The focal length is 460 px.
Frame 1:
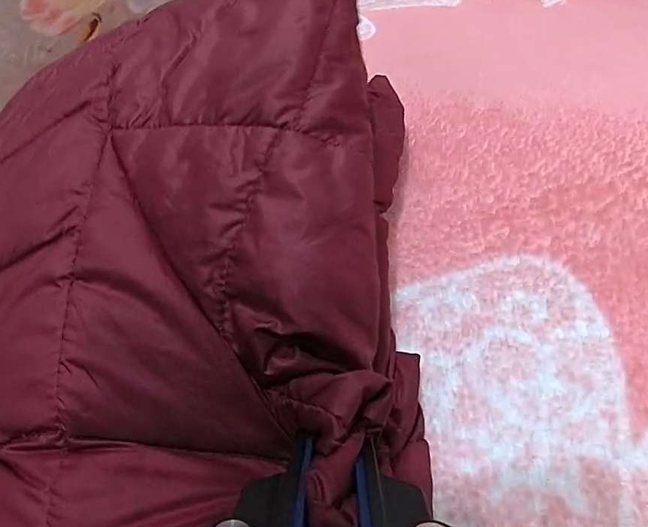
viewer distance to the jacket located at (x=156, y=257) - 5 in.
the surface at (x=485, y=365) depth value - 5 in.
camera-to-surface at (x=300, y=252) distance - 4 in.
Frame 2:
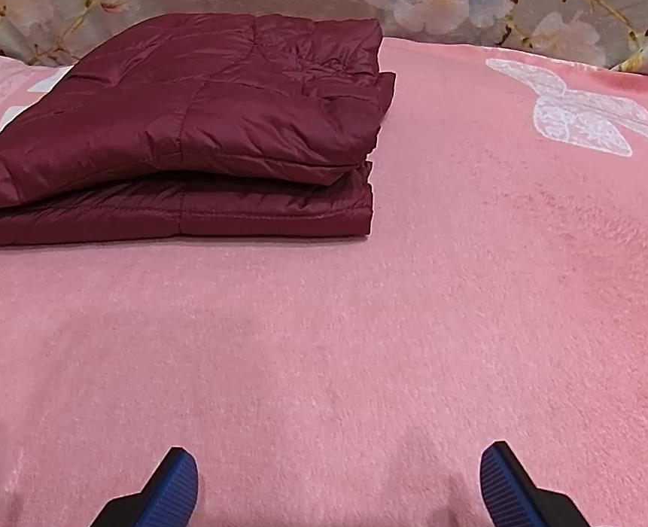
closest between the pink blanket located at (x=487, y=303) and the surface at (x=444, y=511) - The surface at (x=444, y=511).
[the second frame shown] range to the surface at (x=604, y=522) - 4 in.
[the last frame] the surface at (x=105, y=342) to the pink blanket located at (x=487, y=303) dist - 6 in.
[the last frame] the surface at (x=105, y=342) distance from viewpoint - 7 in.
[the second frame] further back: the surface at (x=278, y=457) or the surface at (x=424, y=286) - The surface at (x=424, y=286).
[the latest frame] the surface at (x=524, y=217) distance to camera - 10 in.
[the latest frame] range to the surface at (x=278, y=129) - 8 in.
